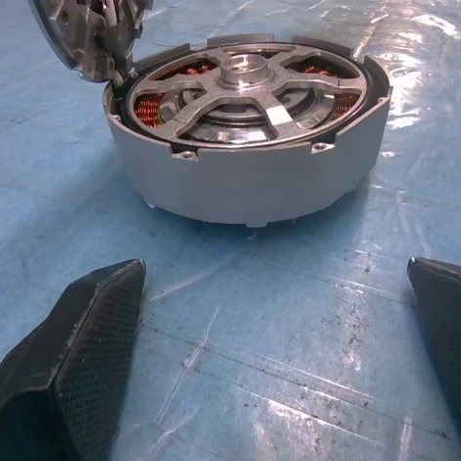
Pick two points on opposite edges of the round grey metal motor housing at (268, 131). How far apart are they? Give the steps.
Physical span ≈ 8.5 cm
Opposite edges: (105, 112), (380, 145)
Apparent span = √((380 − 105)² + (145 − 112)²) = 277 px
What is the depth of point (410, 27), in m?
0.259
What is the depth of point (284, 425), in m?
0.083
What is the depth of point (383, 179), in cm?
14.1
